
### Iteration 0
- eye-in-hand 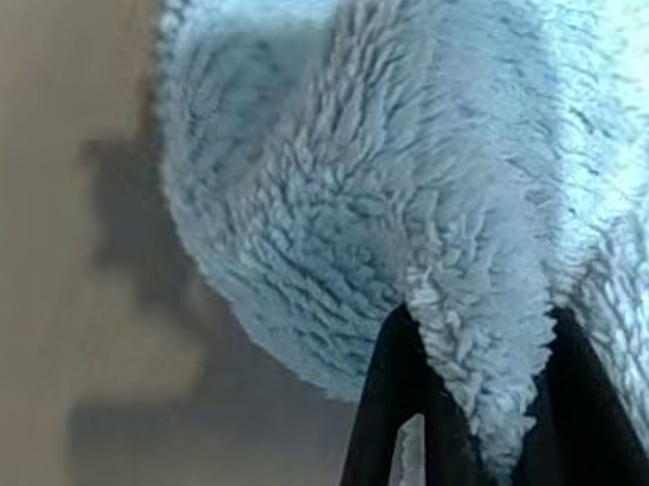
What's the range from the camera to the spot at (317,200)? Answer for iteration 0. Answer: It's about 0.139 m away.

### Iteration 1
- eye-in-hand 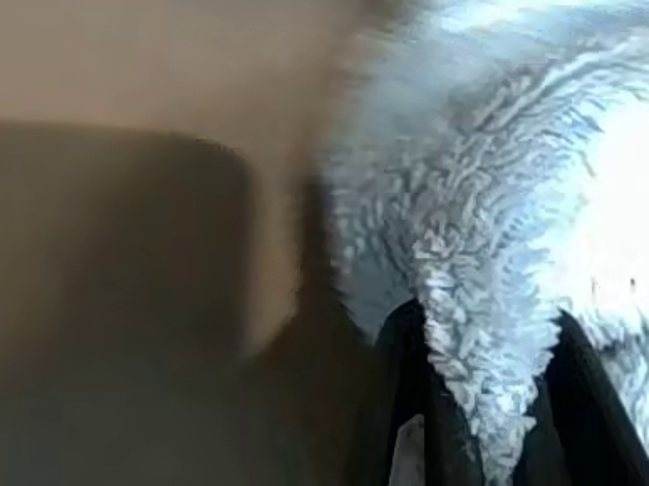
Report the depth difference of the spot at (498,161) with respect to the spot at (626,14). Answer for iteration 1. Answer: Around -0.023 m, I think.
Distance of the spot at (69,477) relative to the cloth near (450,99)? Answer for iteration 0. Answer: 0.126 m or so.
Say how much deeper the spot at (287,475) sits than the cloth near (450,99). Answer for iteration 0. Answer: Close to 0.088 m.
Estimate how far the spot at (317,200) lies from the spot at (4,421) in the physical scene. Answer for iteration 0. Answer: About 0.105 m apart.
